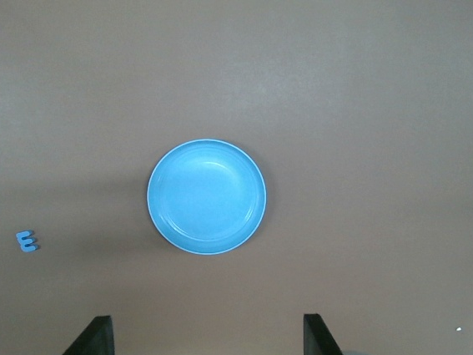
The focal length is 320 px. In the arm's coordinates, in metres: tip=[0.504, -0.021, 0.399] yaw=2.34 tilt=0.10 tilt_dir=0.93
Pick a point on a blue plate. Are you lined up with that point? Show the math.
Blue plate: pixel (207, 187)
Going straight down, the gripper lands at: (217, 186)
Gap right in the image ≈ -0.017 m
Gap up in the image ≈ -0.002 m
Image right, in the arm's axes = (cos(yaw), sin(yaw)) = (cos(2.34), sin(2.34)) = (-0.696, 0.718)
Image up, in the arm's axes = (-sin(yaw), cos(yaw)) = (-0.718, -0.696)
Move = gap right × image right + gap up × image up = -0.017 × (-0.696, 0.718) + (-0.002) × (-0.718, -0.696) = (0.013, -0.011) m
New position = tip + move = (0.504, -0.021) + (0.013, -0.011) = (0.517, -0.032) m
Distance to move = √(0.013² + (-0.011)²) = 0.017 m
Lined up (within 0.02 m)? 0.017 < 0.02, so yes
